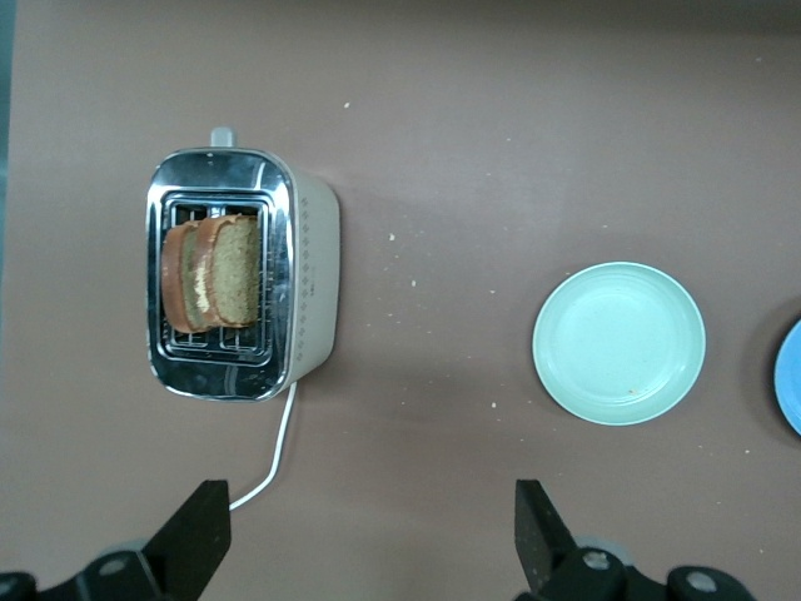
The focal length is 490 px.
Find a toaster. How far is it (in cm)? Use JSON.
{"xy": [223, 363], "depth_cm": 47.7}
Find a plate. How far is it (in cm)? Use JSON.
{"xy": [618, 344], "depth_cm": 59.5}
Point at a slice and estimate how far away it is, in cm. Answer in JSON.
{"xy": [229, 244], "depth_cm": 45.0}
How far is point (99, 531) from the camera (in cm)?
72.8
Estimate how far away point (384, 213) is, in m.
0.626
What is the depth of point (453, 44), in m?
0.596
